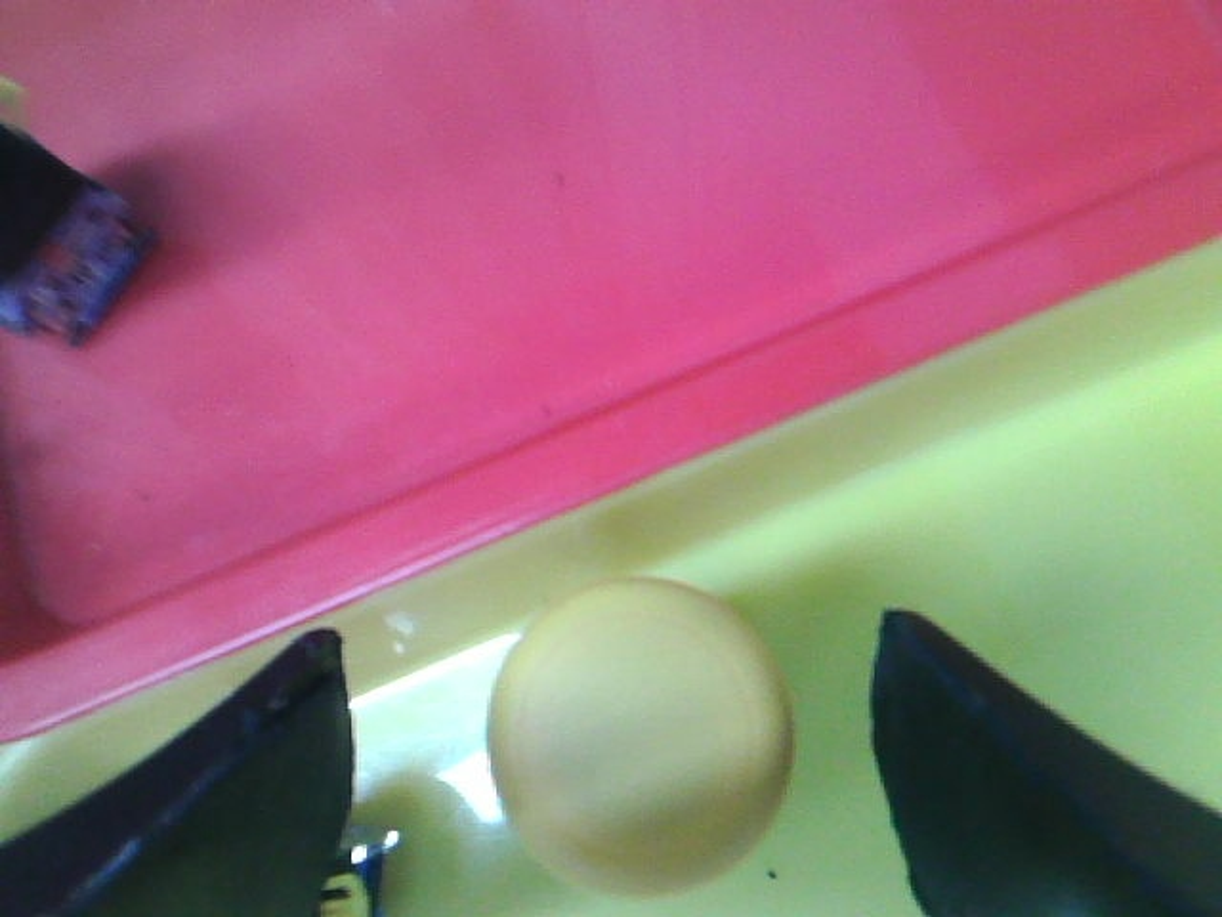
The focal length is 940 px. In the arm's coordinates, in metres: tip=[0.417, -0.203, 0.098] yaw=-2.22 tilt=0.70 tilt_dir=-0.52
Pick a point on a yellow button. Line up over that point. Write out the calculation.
Yellow button: pixel (640, 734)
Spot straight below the gripper: (629, 694)
Gap right in the image ≈ 0.001 m
Gap up in the image ≈ -0.004 m
Image right, in the arm's axes = (cos(yaw), sin(yaw)) = (cos(-2.22), sin(-2.22)) = (-0.605, -0.797)
Image up, in the arm's axes = (-sin(yaw), cos(yaw)) = (0.797, -0.605)
Move = gap right × image right + gap up × image up = 0.001 × (-0.605, -0.797) + (-0.004) × (0.797, -0.605) = (-0.004, 0.002) m
Target = tip + move = (0.417, -0.203) + (-0.004, 0.002) = (0.413, -0.201) m
Length of the move = √((-0.004)² + 0.002²) = 0.004 m
Already lined up (within 0.02 m)? 0.004 < 0.02, so yes
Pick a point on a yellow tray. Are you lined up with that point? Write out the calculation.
Yellow tray: pixel (1032, 497)
Spot straight below the gripper: (629, 694)
Gap right in the image ≈ 0.075 m
Gap up in the image ≈ 0.042 m
Image right, in the arm's axes = (cos(yaw), sin(yaw)) = (cos(-2.22), sin(-2.22)) = (-0.605, -0.797)
Image up, in the arm's axes = (-sin(yaw), cos(yaw)) = (0.797, -0.605)
Move = gap right × image right + gap up × image up = 0.075 × (-0.605, -0.797) + 0.042 × (0.797, -0.605) = (-0.012, -0.085) m
Target = tip + move = (0.417, -0.203) + (-0.012, -0.085) = (0.405, -0.288) m
Length of the move = √((-0.012)² + (-0.085)²) = 0.086 m
Lined up (within 0.02 m)? 0.086 ≥ 0.02, so no
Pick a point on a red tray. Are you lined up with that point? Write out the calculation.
Red tray: pixel (480, 251)
Spot straight below the gripper: (629, 694)
Gap right in the image ≈ -0.040 m
Gap up in the image ≈ 0.104 m
Image right, in the arm's axes = (cos(yaw), sin(yaw)) = (cos(-2.22), sin(-2.22)) = (-0.605, -0.797)
Image up, in the arm's axes = (-sin(yaw), cos(yaw)) = (0.797, -0.605)
Move = gap right × image right + gap up × image up = -0.040 × (-0.605, -0.797) + 0.104 × (0.797, -0.605) = (0.107, -0.031) m
Target = tip + move = (0.417, -0.203) + (0.107, -0.031) = (0.524, -0.234) m
Length of the move = √(0.107² + (-0.031)²) = 0.111 m
Lined up (within 0.02 m)? 0.111 ≥ 0.02, so no
